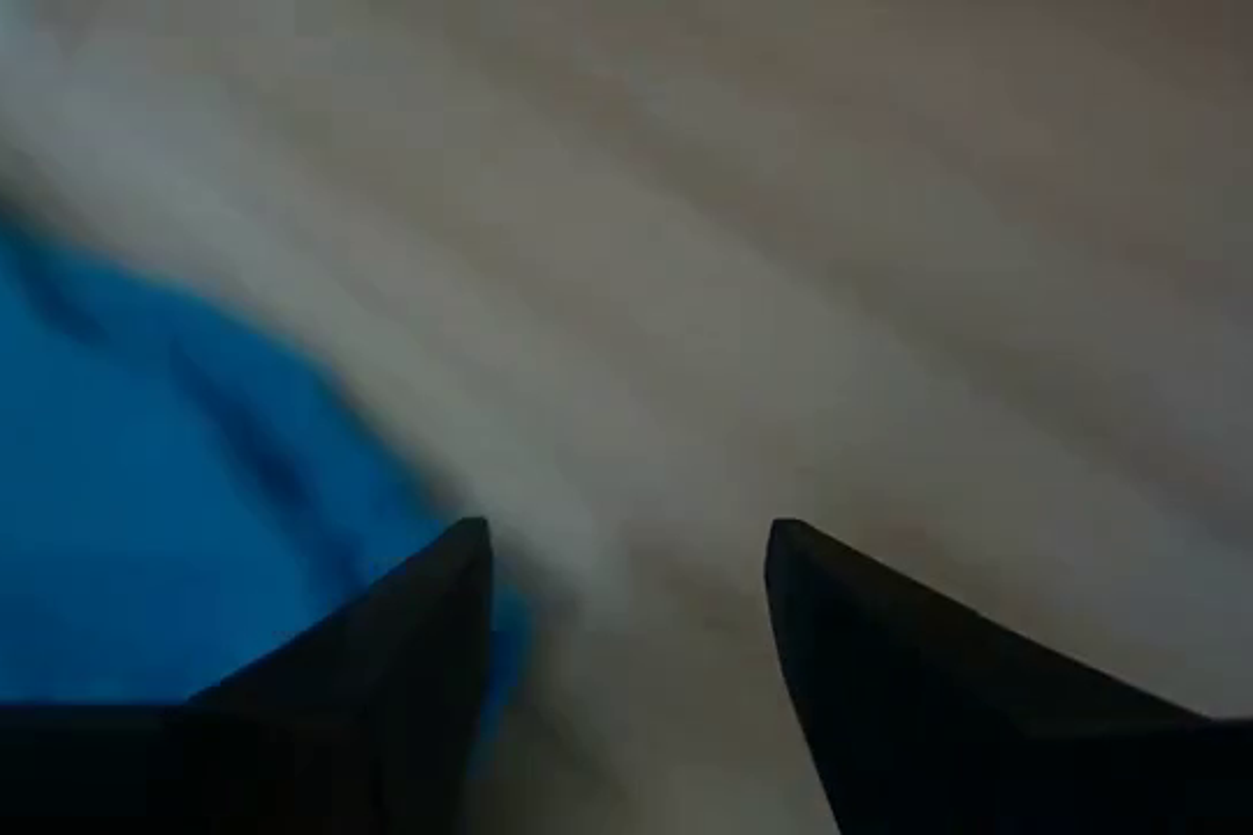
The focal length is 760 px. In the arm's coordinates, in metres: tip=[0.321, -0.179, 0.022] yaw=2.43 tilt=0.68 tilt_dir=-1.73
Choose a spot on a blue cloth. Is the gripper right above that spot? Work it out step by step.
Blue cloth: pixel (114, 497)
Where the gripper would land: (681, 555)
Offset right in the image ≈ -0.140 m
Offset up in the image ≈ 0.015 m
Image right, in the arm's axes = (cos(yaw), sin(yaw)) = (cos(2.43), sin(2.43)) = (-0.757, 0.653)
Image up, in the arm's axes = (-sin(yaw), cos(yaw)) = (-0.653, -0.757)
Move = offset right × image right + offset up × image up = -0.140 × (-0.757, 0.653) + 0.015 × (-0.653, -0.757) = (0.096, -0.103) m
Target = tip + move = (0.321, -0.179) + (0.096, -0.103) = (0.417, -0.282) m
Length of the move = √(0.096² + (-0.103)²) = 0.141 m
Lined up (within 0.02 m)? 0.141 ≥ 0.02, so no
